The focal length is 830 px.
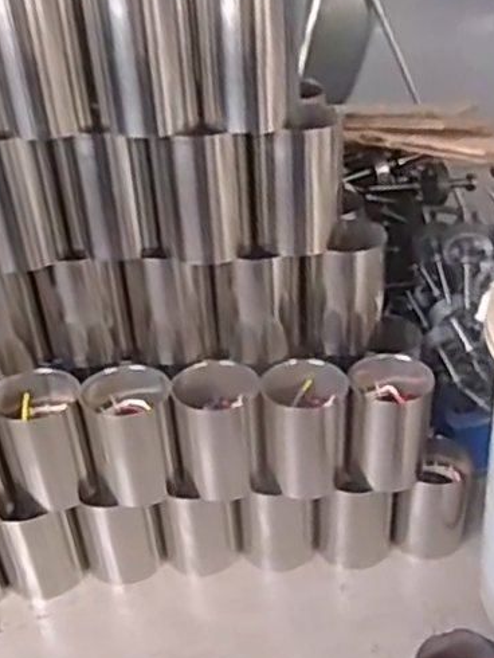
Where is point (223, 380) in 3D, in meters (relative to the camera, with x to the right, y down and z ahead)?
(-0.032, 0.077, 1.205)

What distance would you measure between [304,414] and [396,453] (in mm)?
159

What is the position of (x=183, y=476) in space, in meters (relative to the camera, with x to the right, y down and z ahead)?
(-0.093, 0.217, 1.214)

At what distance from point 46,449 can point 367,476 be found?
458 millimetres

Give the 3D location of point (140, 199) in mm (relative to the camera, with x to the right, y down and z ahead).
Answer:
(-133, -160, 1136)

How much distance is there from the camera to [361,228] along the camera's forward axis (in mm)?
1255

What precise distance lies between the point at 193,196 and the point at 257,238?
10.0 centimetres

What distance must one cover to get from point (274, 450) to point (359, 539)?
0.768ft

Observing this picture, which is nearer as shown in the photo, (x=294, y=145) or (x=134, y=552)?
(x=294, y=145)

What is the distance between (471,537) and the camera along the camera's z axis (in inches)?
50.67

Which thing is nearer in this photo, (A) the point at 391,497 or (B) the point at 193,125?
(B) the point at 193,125

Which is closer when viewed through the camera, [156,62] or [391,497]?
[156,62]

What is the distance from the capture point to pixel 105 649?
120.4 cm

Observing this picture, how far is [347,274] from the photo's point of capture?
1193mm

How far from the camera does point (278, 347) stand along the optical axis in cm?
121.6

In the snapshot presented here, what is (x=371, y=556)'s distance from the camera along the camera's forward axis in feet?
4.25

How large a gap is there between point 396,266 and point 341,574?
0.60 m

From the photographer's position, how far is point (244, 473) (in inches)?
47.33

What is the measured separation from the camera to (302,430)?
115.6 cm

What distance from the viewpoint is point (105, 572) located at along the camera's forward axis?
127.7 centimetres

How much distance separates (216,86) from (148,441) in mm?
464
